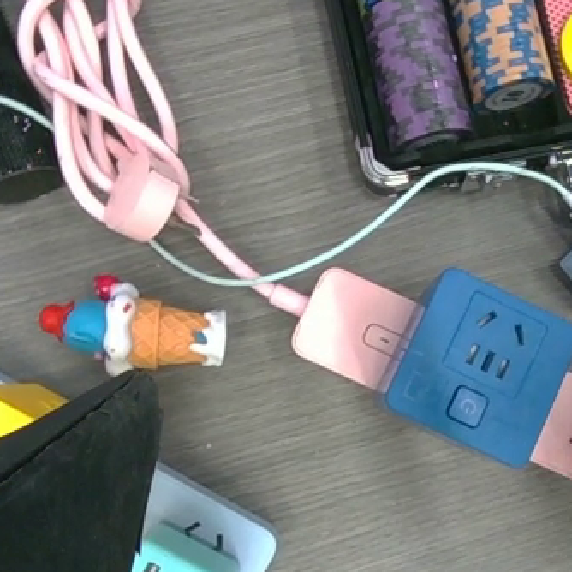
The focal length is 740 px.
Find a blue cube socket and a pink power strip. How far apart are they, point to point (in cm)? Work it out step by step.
Blue cube socket: at (482, 365), depth ≈ 27.8 cm
Pink power strip: at (355, 319), depth ≈ 33.4 cm
Difference across the image ≈ 5.3 cm
Depth difference = 33.4 - 27.8 = 5.6 cm
Total distance = √(difference across the image² + depth difference²) = √(5.3² + 5.6²) = 7.7 cm
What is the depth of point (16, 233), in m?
0.354
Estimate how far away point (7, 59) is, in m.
0.337
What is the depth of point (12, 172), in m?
0.324
